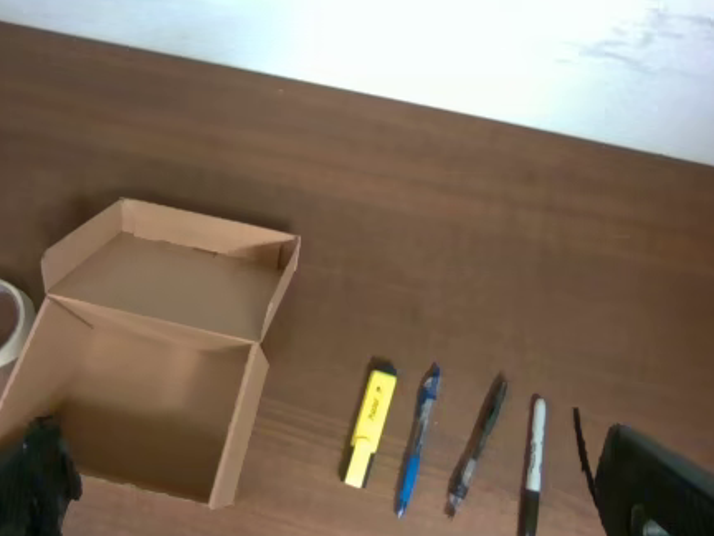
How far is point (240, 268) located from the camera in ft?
1.819

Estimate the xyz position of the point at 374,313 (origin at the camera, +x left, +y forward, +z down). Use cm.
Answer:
(-1.8, 57.2, 4.8)

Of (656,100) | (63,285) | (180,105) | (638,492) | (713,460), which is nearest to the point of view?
(638,492)

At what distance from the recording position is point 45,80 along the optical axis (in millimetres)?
650

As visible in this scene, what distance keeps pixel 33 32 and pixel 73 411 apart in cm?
50.0

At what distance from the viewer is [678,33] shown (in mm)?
503

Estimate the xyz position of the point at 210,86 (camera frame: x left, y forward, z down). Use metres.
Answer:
(0.184, 0.661, -0.227)

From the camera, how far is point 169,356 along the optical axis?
542 mm

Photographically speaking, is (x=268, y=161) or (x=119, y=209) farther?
(x=268, y=161)

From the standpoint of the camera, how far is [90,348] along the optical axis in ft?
1.765

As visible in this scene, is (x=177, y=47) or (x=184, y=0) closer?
(x=184, y=0)

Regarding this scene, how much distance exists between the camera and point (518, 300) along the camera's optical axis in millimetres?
587

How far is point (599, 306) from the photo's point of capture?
591 millimetres

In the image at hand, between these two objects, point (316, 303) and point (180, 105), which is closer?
point (316, 303)

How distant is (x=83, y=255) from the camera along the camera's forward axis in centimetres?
50.5

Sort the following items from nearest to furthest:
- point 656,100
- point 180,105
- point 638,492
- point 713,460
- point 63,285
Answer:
point 638,492 → point 63,285 → point 713,460 → point 656,100 → point 180,105

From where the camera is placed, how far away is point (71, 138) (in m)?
0.624

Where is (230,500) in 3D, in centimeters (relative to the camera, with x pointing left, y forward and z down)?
(11.6, 48.7, 21.1)

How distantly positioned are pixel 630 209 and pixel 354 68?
1.193ft

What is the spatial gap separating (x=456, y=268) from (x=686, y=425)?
0.275 meters

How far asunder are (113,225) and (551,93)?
19.71 inches

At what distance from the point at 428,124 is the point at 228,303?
33.8 centimetres

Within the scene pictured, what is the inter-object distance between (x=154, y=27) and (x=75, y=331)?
380 mm
